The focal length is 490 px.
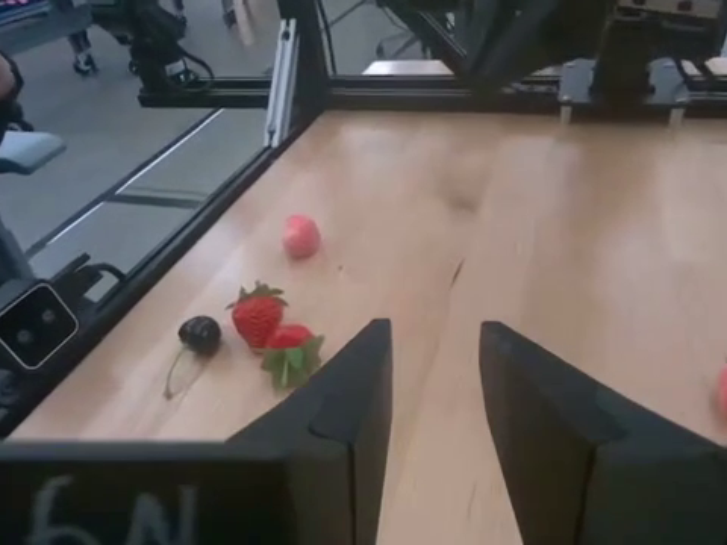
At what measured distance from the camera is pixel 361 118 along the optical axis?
60.4cm

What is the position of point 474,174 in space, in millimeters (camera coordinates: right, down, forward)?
(107, -93, 461)

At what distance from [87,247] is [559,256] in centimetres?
228.1

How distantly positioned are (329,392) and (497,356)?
35 mm

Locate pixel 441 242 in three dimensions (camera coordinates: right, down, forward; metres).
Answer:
(0.063, -0.024, 0.386)

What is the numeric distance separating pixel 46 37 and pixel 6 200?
7.547 feet

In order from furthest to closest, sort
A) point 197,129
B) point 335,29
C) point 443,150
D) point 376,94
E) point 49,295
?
1. point 197,129
2. point 335,29
3. point 376,94
4. point 443,150
5. point 49,295

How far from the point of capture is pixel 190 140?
10.326 feet

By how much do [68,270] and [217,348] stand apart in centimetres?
12.4

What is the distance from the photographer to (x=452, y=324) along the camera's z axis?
317 mm

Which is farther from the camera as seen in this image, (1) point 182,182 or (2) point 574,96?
(1) point 182,182

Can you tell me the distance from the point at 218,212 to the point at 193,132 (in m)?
2.984

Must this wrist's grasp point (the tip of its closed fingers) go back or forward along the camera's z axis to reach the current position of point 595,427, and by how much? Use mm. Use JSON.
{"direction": "back", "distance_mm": 48}

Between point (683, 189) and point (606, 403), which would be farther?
point (683, 189)

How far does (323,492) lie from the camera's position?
0.043 metres

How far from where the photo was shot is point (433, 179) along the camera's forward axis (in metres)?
0.464

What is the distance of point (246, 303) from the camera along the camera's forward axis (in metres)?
0.317

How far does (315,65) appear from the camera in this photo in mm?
614

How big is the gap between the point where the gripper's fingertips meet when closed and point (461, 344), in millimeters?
201

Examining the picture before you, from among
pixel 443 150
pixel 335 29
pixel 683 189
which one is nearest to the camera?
pixel 683 189

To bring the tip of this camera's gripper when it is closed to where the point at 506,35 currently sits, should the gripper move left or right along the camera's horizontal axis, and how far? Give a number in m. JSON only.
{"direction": "right", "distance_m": 0.053}

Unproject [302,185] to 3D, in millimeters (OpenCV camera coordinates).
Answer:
(-61, -87, 494)

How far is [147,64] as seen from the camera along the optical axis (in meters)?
0.709

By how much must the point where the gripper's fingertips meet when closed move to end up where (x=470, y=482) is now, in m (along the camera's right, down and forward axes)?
(0.036, 0.084, 0.126)

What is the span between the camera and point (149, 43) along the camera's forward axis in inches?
27.16

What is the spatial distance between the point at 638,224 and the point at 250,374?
0.307 metres

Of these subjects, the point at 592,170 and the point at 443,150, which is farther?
the point at 443,150
